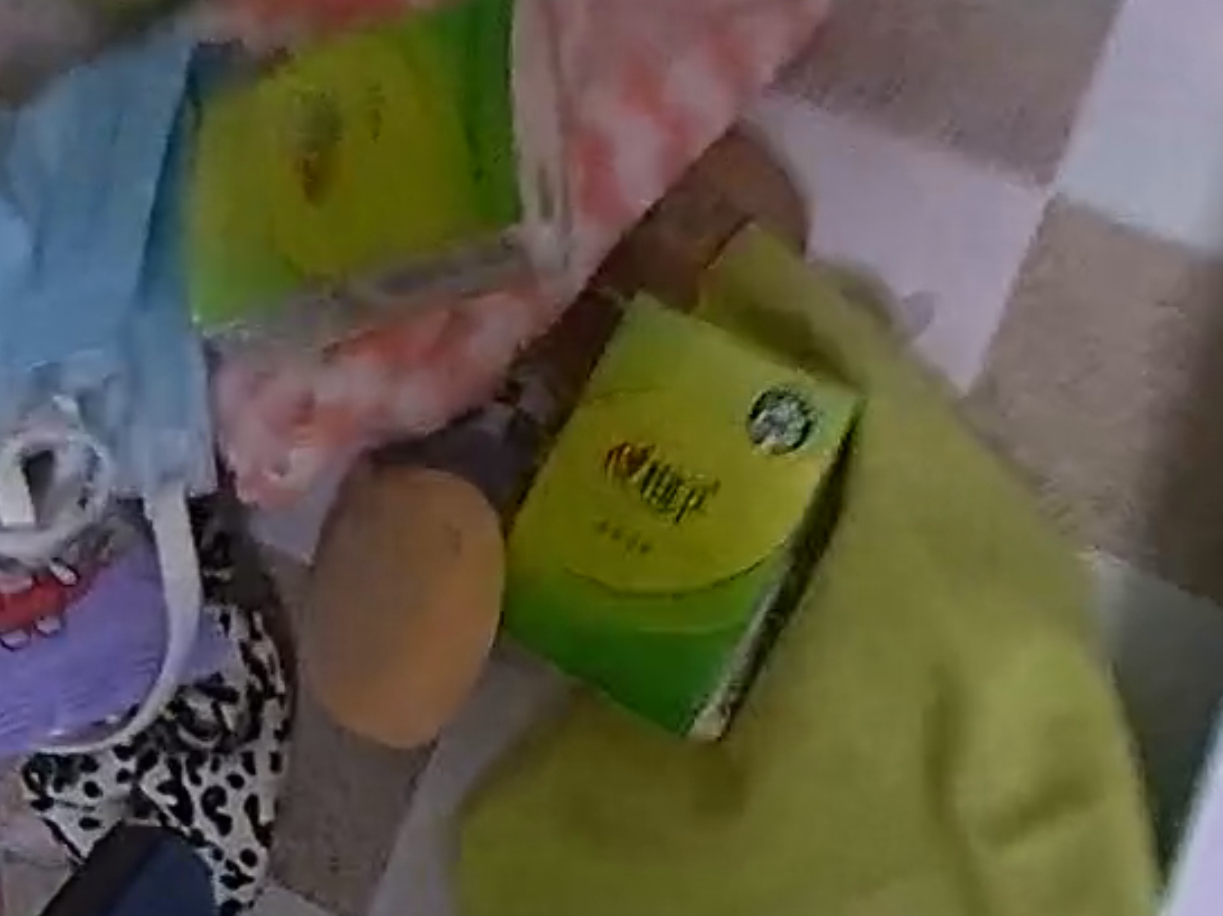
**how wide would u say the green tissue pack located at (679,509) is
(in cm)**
The span of the green tissue pack located at (679,509) from edge to edge is 5.0 centimetres.

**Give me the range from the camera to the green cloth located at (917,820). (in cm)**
In camera coordinates, the green cloth located at (917,820) has a depth of 22.4 centimetres.

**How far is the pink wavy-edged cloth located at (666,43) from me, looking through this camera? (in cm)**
Seen from the camera, the pink wavy-edged cloth located at (666,43) lies at a depth of 25.3 centimetres.

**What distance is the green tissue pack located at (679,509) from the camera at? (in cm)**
Relative to the camera, the green tissue pack located at (679,509) sits at a depth of 22.7 centimetres.

